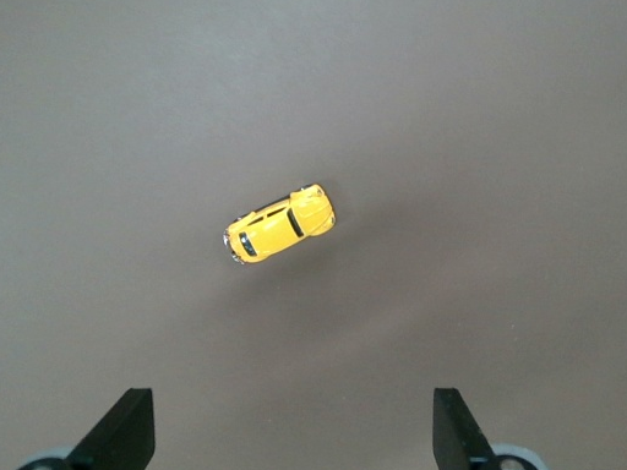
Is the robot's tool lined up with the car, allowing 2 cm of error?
No.

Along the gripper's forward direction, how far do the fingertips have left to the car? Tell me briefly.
Something like 28.2 cm.

